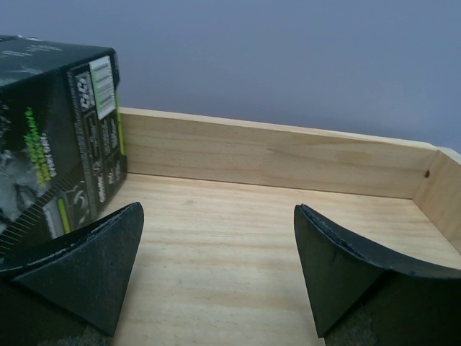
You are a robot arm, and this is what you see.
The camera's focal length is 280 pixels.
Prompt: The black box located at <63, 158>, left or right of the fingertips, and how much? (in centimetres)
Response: Left 7.7 cm

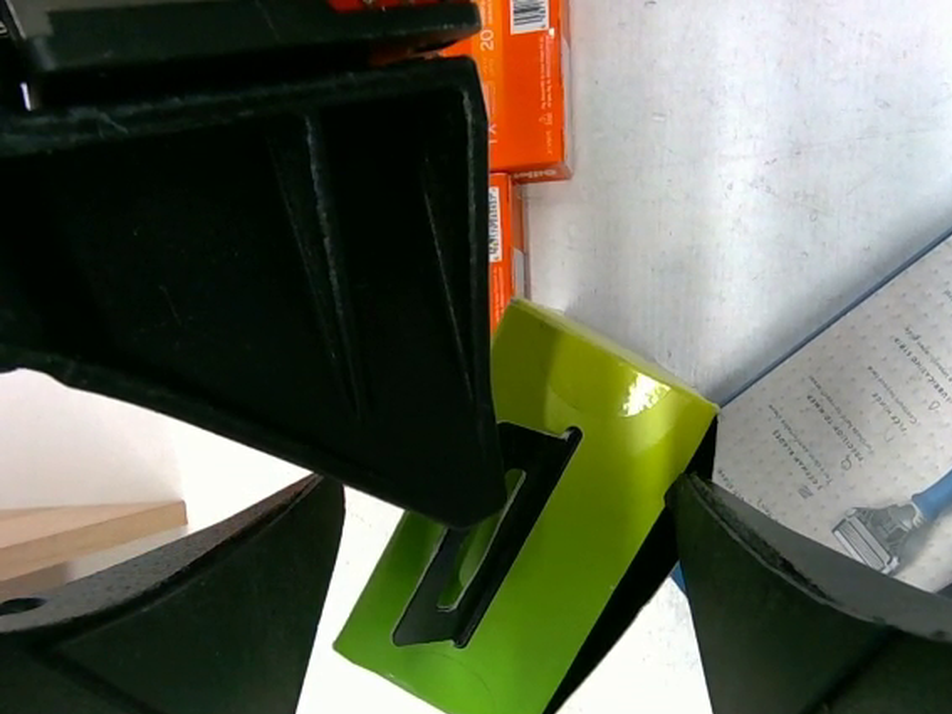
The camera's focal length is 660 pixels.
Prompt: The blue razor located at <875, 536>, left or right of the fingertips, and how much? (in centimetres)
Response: Right 14.4 cm

